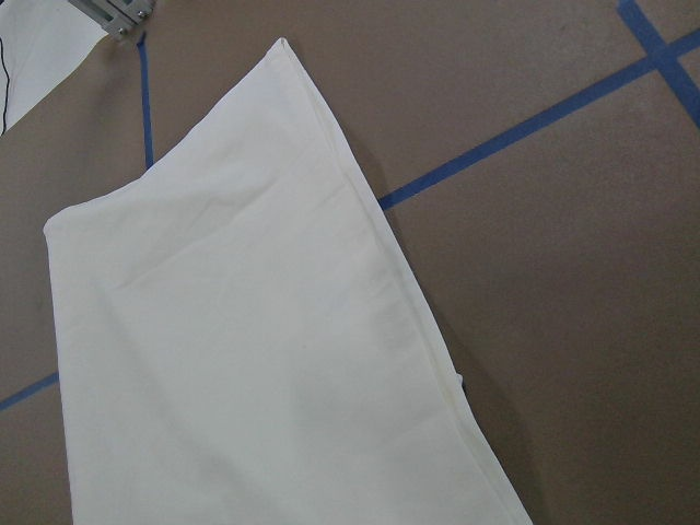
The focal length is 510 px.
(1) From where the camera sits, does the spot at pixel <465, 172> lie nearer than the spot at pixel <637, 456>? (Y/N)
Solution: N.
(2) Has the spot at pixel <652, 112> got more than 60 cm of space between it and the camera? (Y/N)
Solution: N.
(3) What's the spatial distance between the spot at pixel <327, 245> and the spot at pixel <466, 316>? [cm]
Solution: 11
